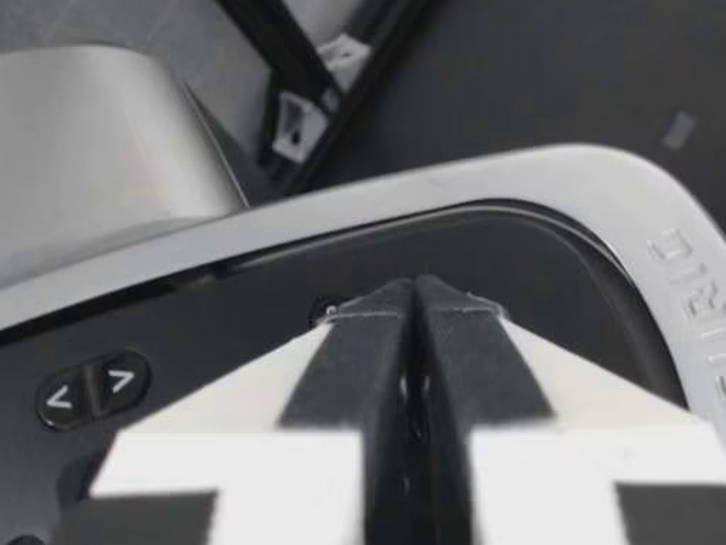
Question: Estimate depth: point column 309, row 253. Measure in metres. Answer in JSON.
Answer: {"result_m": 0.165}

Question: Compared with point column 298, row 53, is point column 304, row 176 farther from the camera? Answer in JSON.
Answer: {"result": true}

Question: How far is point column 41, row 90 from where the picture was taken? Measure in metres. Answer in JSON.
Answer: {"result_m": 0.197}

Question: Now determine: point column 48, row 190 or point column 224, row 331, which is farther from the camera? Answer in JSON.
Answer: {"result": "point column 48, row 190"}

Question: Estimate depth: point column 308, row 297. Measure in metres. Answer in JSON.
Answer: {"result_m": 0.162}

